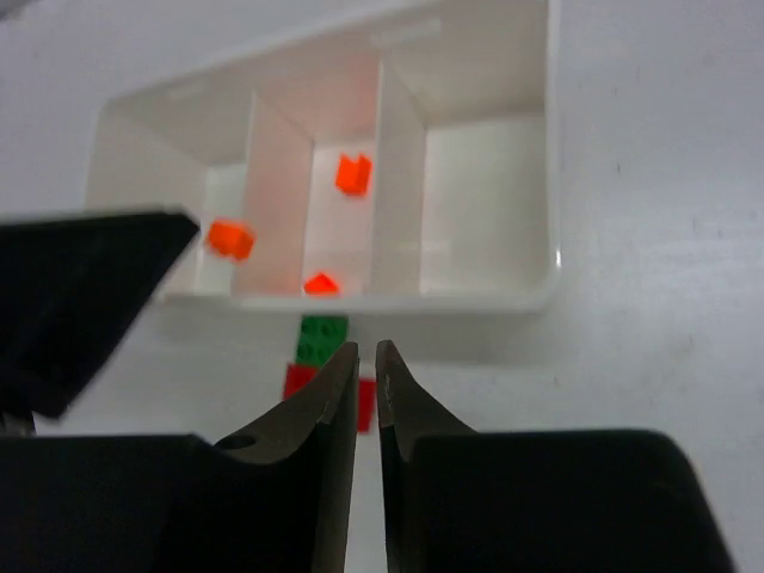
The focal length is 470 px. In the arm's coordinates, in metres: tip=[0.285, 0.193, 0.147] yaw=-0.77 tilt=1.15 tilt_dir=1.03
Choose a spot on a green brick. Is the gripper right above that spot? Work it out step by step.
Green brick: at (322, 333)
Spot straight below the gripper: (483, 369)
Gap right in the picture ≈ -0.098 m
Gap up in the picture ≈ 0.025 m
Picture right, in the arm's axes = (cos(yaw), sin(yaw)) = (cos(-0.77), sin(-0.77)) = (0.718, -0.696)
Picture up, in the arm's axes = (-sin(yaw), cos(yaw)) = (0.696, 0.718)
Move = gap right · picture right + gap up · picture up = -0.098 · (0.718, -0.696) + 0.025 · (0.696, 0.718) = (-0.053, 0.086) m
New position = tip + move = (0.285, 0.193) + (-0.053, 0.086) = (0.232, 0.279) m
Length of the move = √((-0.053)² + 0.086²) = 0.101 m
Lined up (within 0.02 m)? 0.101 ≥ 0.02, so no
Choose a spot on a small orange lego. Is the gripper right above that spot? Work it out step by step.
Small orange lego: at (229, 238)
Spot straight below the gripper: (483, 369)
Gap right in the picture ≈ -0.082 m
Gap up in the picture ≈ 0.056 m
Picture right, in the arm's axes = (cos(yaw), sin(yaw)) = (cos(-0.77), sin(-0.77)) = (0.718, -0.696)
Picture up, in the arm's axes = (-sin(yaw), cos(yaw)) = (0.696, 0.718)
Move = gap right · picture right + gap up · picture up = -0.082 · (0.718, -0.696) + 0.056 · (0.696, 0.718) = (-0.020, 0.097) m
New position = tip + move = (0.285, 0.193) + (-0.020, 0.097) = (0.265, 0.290) m
Length of the move = √((-0.020)² + 0.097²) = 0.099 m
Lined up (within 0.02 m)? 0.099 ≥ 0.02, so no
